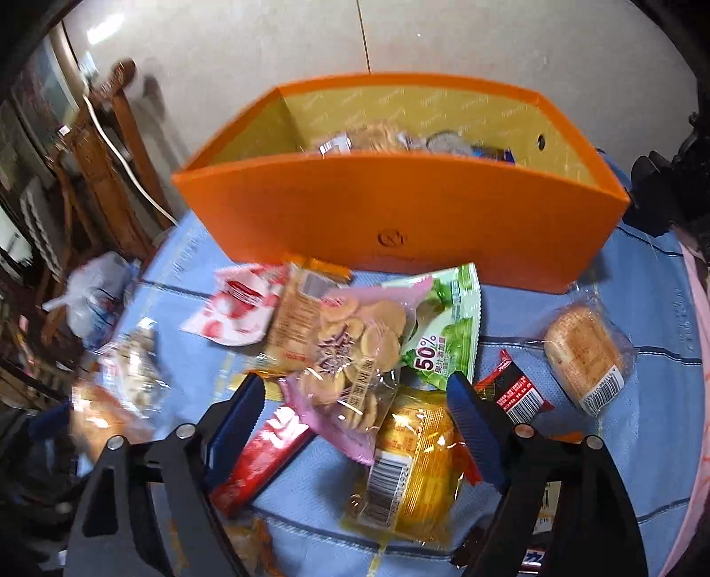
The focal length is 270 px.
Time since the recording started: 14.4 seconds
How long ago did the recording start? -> The recording started 14.4 seconds ago.
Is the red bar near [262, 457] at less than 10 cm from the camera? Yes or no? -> no
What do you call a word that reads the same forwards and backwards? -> A palindrome
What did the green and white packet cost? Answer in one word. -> Unknown
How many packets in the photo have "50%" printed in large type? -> There is one packet with "50%" on it.
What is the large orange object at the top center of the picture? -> An open box
